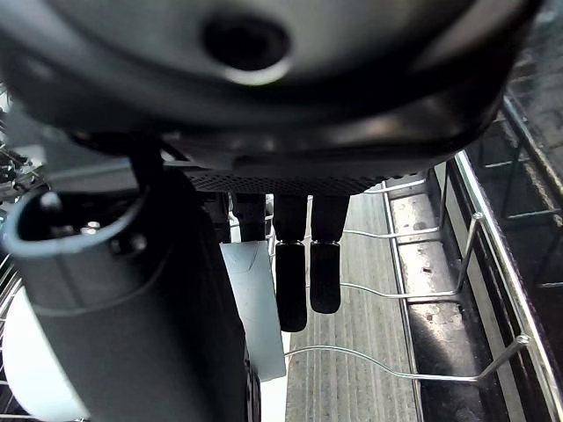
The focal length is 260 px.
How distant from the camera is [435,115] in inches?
2.35

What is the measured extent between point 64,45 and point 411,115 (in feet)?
0.221

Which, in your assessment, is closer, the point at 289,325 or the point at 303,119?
the point at 303,119

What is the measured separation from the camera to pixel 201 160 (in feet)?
0.209

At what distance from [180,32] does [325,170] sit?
0.137 ft

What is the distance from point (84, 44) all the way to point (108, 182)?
0.94 inches

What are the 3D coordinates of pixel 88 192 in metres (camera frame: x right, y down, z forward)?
(-0.039, -0.006, 0.054)

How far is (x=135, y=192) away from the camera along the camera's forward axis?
0.054m

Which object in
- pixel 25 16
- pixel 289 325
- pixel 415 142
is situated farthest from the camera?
pixel 289 325

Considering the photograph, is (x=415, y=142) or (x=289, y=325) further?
(x=289, y=325)

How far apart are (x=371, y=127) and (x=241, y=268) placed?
84 mm

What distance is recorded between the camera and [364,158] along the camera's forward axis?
0.066 metres

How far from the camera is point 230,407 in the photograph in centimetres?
7.2

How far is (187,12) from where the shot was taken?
42 mm

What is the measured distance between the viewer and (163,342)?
58 mm

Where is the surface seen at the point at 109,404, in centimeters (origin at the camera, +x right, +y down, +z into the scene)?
(-3.9, 4.2, 6.0)

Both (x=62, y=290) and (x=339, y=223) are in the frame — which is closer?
(x=62, y=290)

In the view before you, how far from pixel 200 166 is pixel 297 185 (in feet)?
0.107

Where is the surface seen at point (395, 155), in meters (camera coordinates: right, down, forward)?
(0.028, -0.016, 0.065)

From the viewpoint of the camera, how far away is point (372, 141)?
0.202 feet

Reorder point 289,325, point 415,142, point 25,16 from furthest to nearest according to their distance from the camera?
point 289,325
point 415,142
point 25,16

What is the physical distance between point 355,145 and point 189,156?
1.53 inches

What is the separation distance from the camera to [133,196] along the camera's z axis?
0.054m
